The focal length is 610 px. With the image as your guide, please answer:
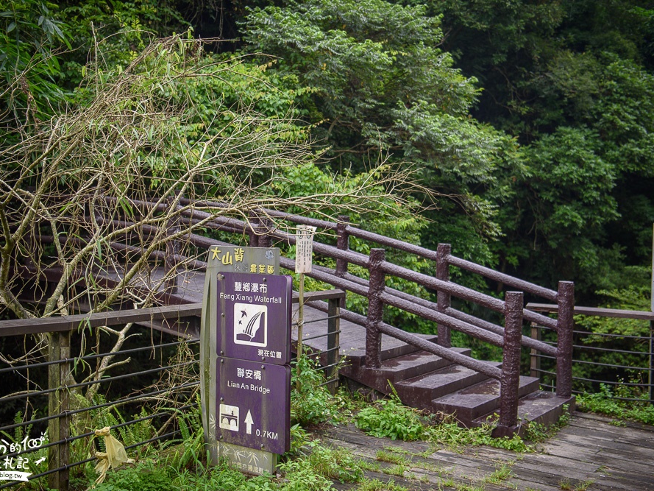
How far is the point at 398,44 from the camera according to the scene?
13625 millimetres

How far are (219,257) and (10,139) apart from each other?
4906 mm

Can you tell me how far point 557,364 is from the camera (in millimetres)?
6390

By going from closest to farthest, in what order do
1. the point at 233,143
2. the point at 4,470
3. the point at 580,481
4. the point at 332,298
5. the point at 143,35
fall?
the point at 4,470
the point at 580,481
the point at 332,298
the point at 233,143
the point at 143,35

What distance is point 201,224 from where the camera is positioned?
450 centimetres

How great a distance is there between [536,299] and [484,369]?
14922 millimetres

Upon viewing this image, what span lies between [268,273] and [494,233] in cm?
1254

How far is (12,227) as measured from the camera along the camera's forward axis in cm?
850

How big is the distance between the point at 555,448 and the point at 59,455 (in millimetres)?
3990

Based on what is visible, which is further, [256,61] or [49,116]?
[256,61]

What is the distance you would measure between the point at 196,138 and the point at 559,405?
677 cm

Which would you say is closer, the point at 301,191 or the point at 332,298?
the point at 332,298

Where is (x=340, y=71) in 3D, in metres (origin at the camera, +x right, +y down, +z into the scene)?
(0.28, -3.51, 12.25)

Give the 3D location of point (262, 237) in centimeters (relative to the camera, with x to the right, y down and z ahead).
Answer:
(-77, -10, 728)

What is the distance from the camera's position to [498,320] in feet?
60.1

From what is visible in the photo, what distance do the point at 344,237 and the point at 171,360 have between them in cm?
326

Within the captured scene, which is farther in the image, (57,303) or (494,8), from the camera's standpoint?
(494,8)

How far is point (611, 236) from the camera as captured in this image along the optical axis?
18.7 meters

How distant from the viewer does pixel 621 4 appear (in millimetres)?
19122

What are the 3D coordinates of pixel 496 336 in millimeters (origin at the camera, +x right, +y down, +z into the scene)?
(1557, 829, 5597)

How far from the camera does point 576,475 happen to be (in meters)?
4.55

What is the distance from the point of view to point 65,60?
9.67m

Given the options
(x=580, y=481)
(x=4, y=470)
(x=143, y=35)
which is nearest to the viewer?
(x=4, y=470)
